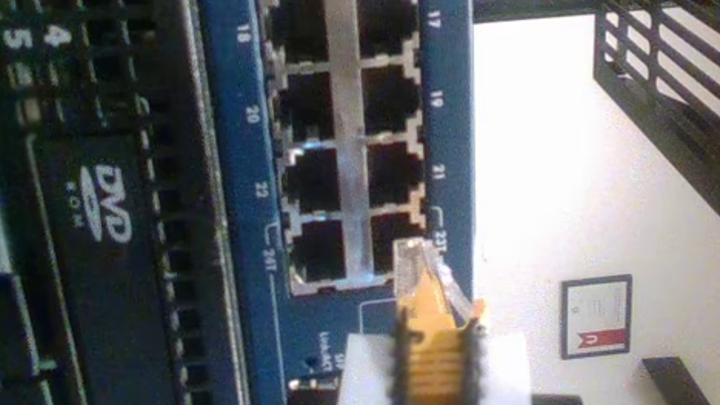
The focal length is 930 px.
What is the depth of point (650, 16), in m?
0.508
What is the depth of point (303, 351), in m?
0.179
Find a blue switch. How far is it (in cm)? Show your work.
Location: (450, 19)
Edge pixels: (218, 129), (472, 121)
Apparent size = sqrt((472 - 218)^2 + (129 - 121)^2) = 254 px
Physical size: about 4.3 cm
Distance from the camera = focal length * physical size / apparent size = 930 * 4.3 / 254 = 15.7 cm
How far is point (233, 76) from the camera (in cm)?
15.4
